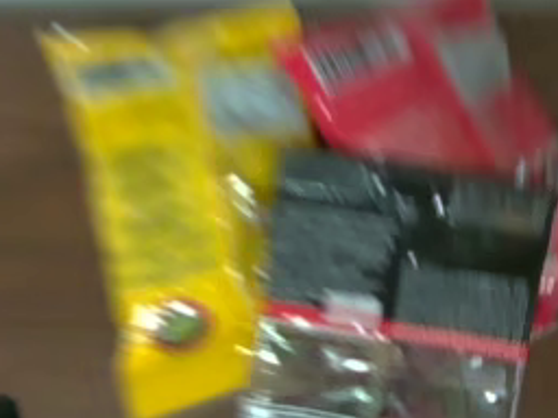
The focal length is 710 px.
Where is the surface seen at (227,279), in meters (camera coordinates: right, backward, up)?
(-0.021, -0.310, -0.030)

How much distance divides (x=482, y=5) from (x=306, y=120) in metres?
0.104

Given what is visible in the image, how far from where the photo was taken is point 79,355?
329 mm

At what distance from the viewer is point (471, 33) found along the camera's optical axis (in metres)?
0.323

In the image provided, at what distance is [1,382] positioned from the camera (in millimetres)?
328

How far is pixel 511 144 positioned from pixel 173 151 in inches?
5.87

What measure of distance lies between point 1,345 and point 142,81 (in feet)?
0.441

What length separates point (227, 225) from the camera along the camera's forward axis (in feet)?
1.017

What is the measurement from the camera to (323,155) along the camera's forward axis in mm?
302

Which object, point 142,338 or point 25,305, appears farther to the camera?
point 25,305

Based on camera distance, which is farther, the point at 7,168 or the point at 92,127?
the point at 7,168

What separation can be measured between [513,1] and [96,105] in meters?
0.215

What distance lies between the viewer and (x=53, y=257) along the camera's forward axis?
339mm

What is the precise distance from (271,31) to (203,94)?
1.87 inches

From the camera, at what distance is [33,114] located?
0.356 m

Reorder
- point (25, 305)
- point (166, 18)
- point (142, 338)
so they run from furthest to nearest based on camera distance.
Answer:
1. point (166, 18)
2. point (25, 305)
3. point (142, 338)

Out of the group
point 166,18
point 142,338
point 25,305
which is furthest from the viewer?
point 166,18

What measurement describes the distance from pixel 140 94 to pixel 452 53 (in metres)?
0.142

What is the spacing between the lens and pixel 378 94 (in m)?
0.313

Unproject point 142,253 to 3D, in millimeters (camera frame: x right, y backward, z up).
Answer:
(-57, -309, -19)

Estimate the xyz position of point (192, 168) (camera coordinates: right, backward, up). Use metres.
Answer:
(-0.036, -0.311, 0.018)

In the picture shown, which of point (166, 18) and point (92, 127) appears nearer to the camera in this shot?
point (92, 127)

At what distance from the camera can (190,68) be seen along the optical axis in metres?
0.321
